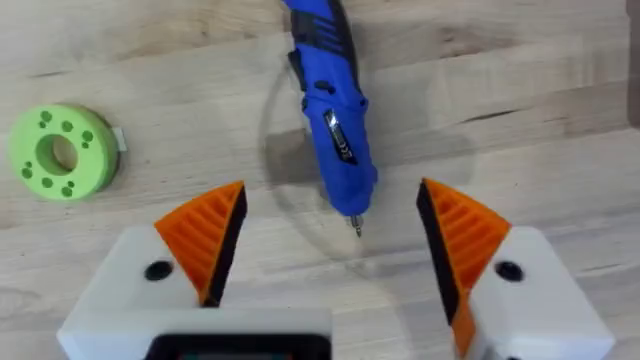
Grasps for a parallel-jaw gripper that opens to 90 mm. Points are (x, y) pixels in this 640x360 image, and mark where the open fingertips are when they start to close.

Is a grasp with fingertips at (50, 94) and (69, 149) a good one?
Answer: Yes

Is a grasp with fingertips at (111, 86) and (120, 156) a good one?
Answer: No

